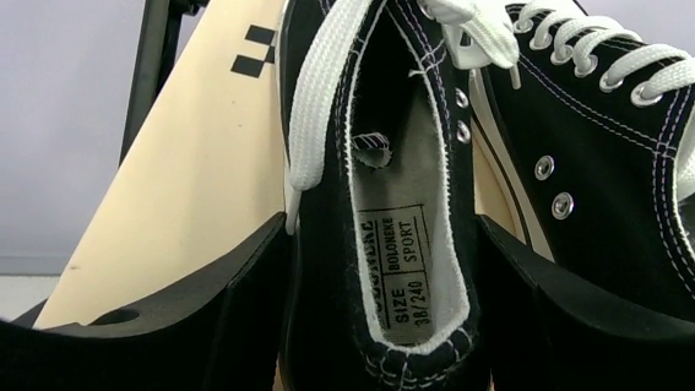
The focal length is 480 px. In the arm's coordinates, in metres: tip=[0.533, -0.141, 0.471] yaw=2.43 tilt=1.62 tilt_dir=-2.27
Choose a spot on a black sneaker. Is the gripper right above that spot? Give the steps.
Black sneaker: pixel (614, 155)
Going straight down, the gripper lands at: (367, 267)
Offset right in the image ≈ 0.069 m
Offset up in the image ≈ 0.018 m
Image right, in the arm's axes = (cos(yaw), sin(yaw)) = (cos(2.43), sin(2.43)) = (-0.757, 0.653)
Image up, in the arm's axes = (-sin(yaw), cos(yaw)) = (-0.653, -0.757)
Move = offset right * image right + offset up * image up = 0.069 * (-0.757, 0.653) + 0.018 * (-0.653, -0.757) = (-0.064, 0.031) m
New position = tip + move = (0.533, -0.141) + (-0.064, 0.031) = (0.469, -0.110) m
Length of the move = sqrt((-0.064)^2 + 0.031^2) = 0.071 m
Lined up (within 0.02 m)? 0.071 >= 0.02, so no
